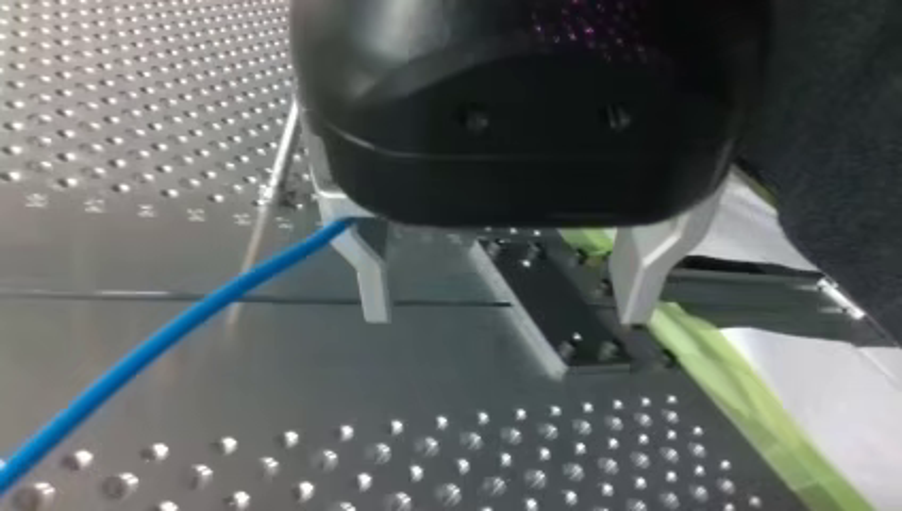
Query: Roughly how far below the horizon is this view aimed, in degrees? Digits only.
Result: 29
